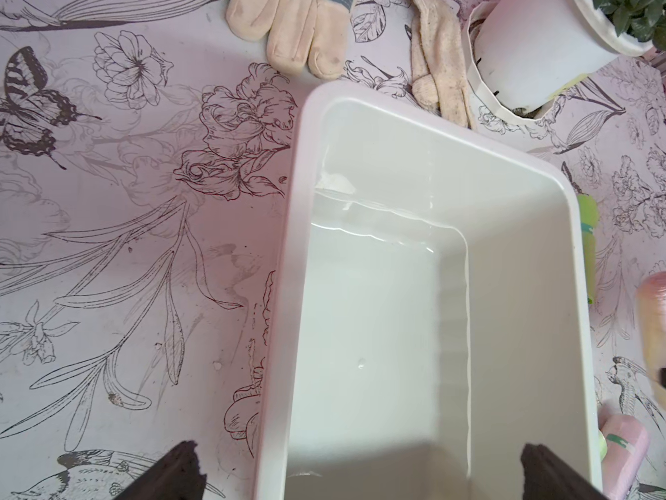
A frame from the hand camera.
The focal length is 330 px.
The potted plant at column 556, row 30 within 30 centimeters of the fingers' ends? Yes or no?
no
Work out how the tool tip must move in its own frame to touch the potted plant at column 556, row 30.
19.3 centimeters right, then 14.1 centimeters up, then 33.8 centimeters forward
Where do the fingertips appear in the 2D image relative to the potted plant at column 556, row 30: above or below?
below
